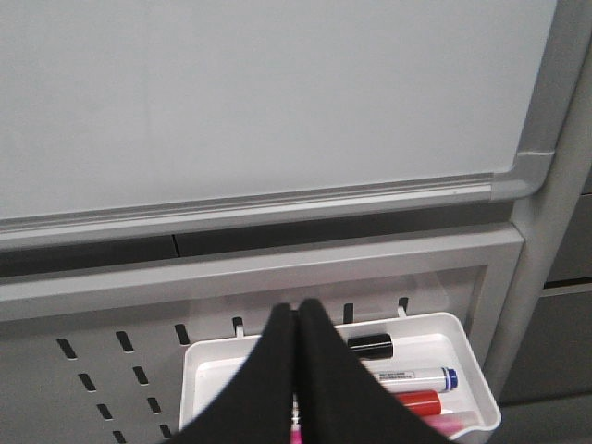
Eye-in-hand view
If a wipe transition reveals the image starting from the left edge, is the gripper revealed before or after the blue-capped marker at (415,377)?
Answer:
Before
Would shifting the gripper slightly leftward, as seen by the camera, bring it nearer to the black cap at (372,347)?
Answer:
No
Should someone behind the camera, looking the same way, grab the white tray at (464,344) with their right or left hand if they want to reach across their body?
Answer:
Left
